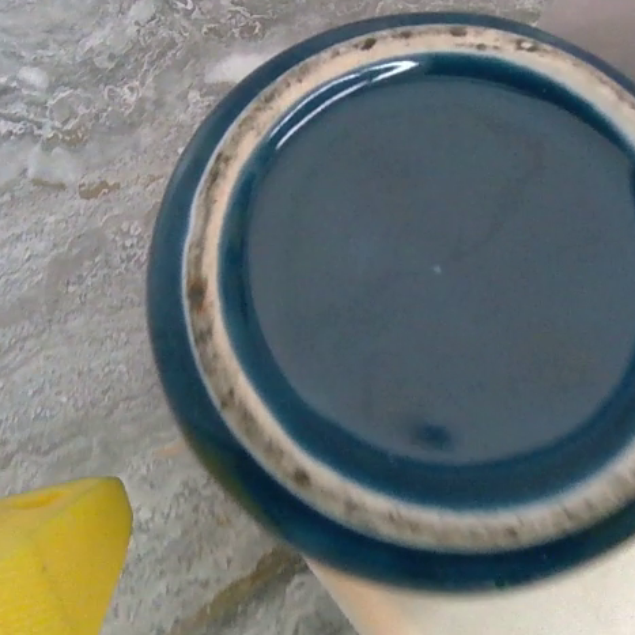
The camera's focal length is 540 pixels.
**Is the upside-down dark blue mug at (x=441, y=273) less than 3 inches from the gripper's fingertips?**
yes

